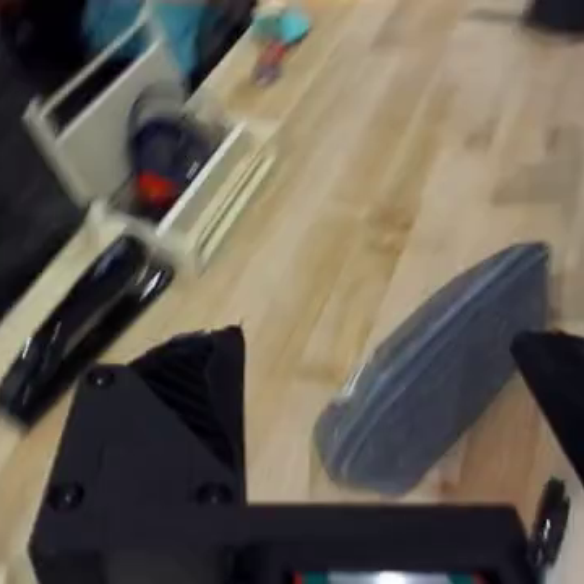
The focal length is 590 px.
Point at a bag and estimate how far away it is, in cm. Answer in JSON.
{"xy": [437, 373], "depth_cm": 37.0}
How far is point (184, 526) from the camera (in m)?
0.096
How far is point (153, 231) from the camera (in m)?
0.534
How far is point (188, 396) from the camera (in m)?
0.135
